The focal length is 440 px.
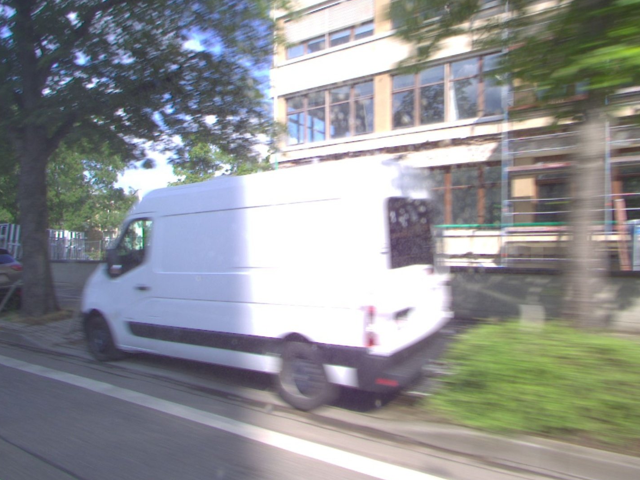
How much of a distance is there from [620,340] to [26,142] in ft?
39.5

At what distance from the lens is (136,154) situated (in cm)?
1351

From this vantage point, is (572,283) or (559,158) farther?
(559,158)

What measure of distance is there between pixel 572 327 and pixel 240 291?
19.2ft

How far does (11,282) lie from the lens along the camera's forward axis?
9.55 m

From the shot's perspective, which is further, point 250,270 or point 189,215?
point 189,215

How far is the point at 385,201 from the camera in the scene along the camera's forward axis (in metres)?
5.70

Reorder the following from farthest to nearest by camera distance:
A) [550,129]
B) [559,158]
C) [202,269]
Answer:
[559,158] → [202,269] → [550,129]

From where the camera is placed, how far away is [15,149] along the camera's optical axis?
970cm

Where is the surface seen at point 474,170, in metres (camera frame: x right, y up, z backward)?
(6.20, 2.69, -17.52)

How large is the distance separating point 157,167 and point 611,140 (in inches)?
581

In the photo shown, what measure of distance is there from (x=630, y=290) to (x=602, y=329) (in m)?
0.75

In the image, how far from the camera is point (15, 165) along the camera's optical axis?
9.67m

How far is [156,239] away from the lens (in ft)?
18.8

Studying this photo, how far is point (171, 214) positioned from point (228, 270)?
48.6 inches

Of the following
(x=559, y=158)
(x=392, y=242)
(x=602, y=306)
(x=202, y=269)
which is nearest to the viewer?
(x=202, y=269)

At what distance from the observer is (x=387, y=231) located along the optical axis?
5.55 meters

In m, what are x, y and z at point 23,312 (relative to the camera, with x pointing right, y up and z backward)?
(-6.36, -1.49, -9.65)

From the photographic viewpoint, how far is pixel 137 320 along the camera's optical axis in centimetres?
591

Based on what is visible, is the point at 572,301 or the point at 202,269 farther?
the point at 572,301

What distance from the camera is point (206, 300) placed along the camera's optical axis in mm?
5124

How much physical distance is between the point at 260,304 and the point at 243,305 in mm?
249

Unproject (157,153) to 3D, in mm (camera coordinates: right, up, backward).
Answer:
(-4893, 2506, -13562)
